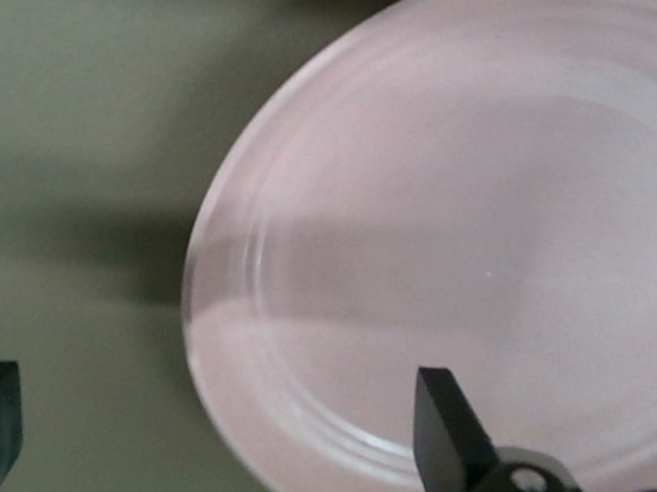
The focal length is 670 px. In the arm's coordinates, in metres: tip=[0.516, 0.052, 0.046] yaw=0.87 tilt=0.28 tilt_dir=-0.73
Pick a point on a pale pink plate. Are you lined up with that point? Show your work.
Pale pink plate: pixel (529, 185)
Where the gripper would land: (227, 310)
Gap right in the image: about 0.089 m
Gap up in the image: about 0.036 m
Image right, in the arm's axes = (cos(yaw), sin(yaw)) = (cos(0.87), sin(0.87)) = (0.645, 0.764)
Image up, in the arm's axes = (-sin(yaw), cos(yaw)) = (-0.764, 0.645)
Move = gap right * image right + gap up * image up = 0.089 * (0.645, 0.764) + 0.036 * (-0.764, 0.645) = (0.030, 0.091) m
Goal = tip + move = (0.516, 0.052) + (0.030, 0.091) = (0.546, 0.143) m
Length of the move = sqrt(0.030^2 + 0.091^2) = 0.096 m
Lined up (within 0.02 m)? 0.096 >= 0.02, so no
